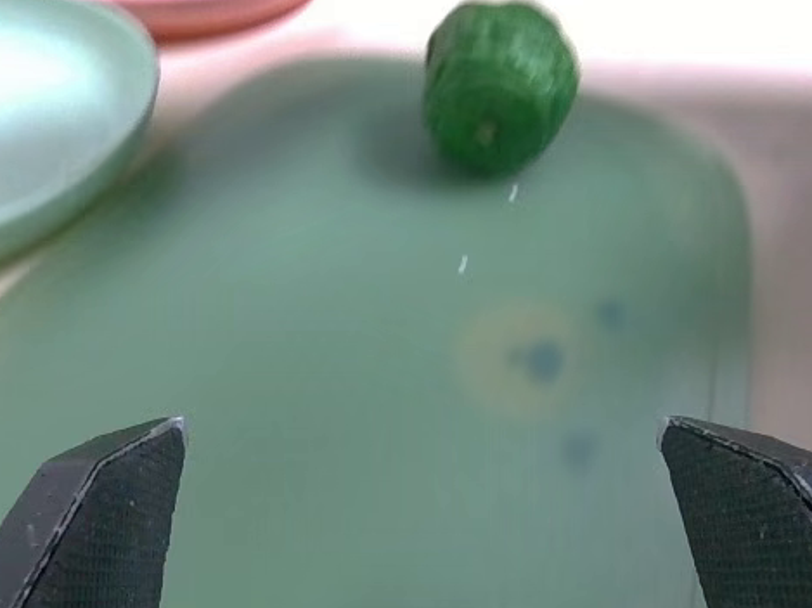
Width of the green ball at (499, 85) please. Use cm. Answer in JSON.
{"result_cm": 5.1}

distance from camera to the green ball at (499, 85)? Use cm. Answer in JSON.
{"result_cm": 21.8}

